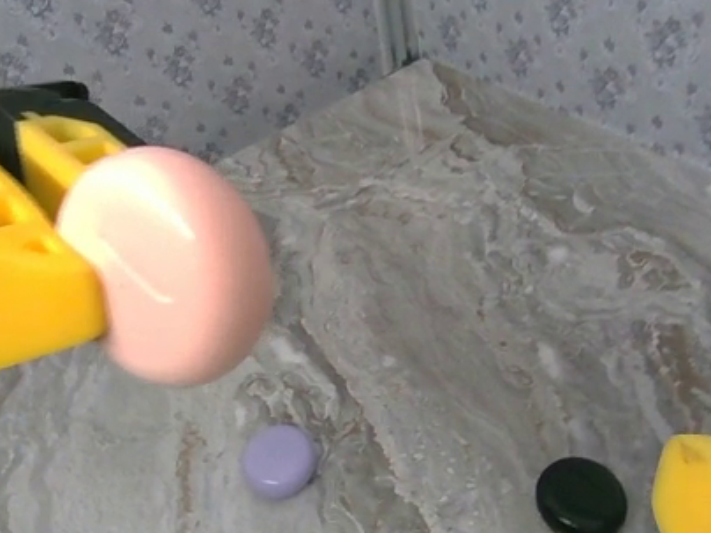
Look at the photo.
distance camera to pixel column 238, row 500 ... 45.6 centimetres.
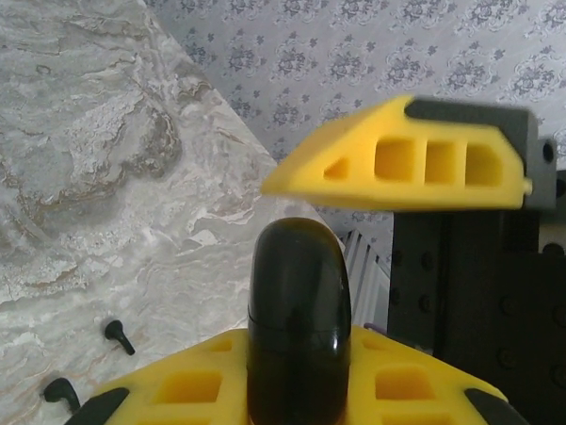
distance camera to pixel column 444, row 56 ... 51.5 centimetres.
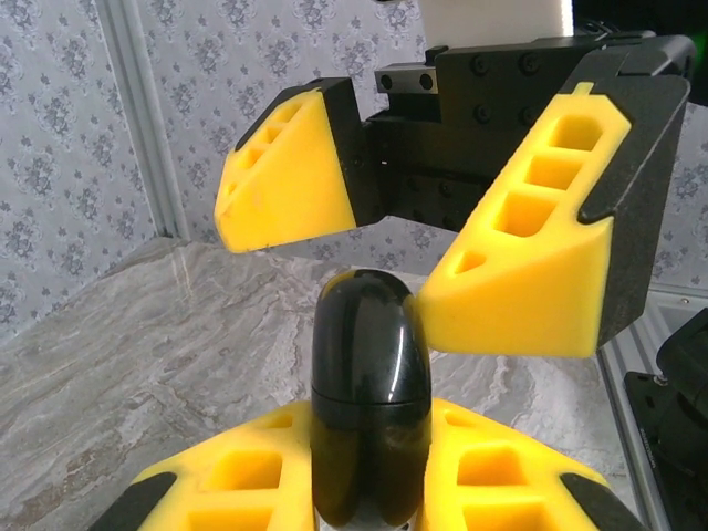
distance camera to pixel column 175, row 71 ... 67.8 centimetres.
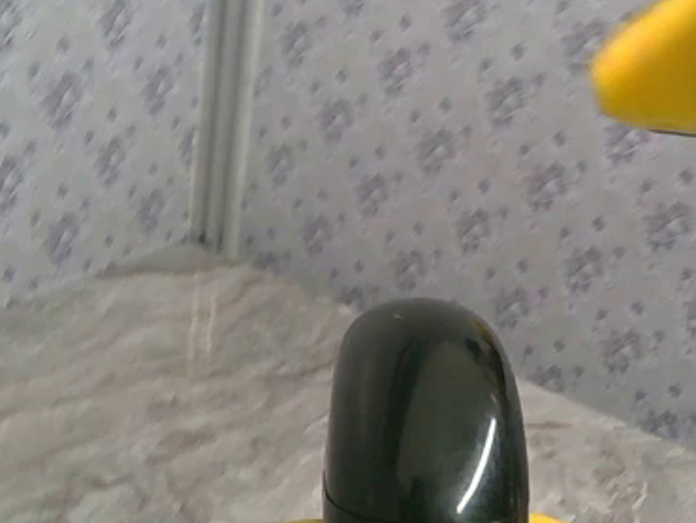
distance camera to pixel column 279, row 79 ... 79.9 centimetres.
